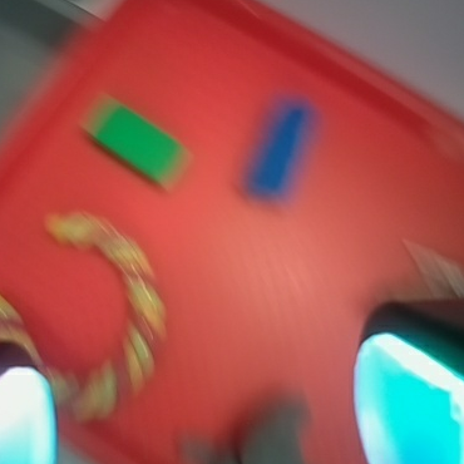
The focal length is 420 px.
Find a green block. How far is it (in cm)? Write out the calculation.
Position in the image: (136, 141)
Endpoints: (95, 115), (175, 168)
Size in the image = √((175 - 95)² + (168 - 115)²) = 96 px
Real size ≈ 6.3 cm
Distance = focal length · real size / size in the image = 420 · 6.3 / 96 = 27.6 cm
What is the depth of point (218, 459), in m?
0.230
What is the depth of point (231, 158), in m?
0.275
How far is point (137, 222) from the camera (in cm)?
26.3
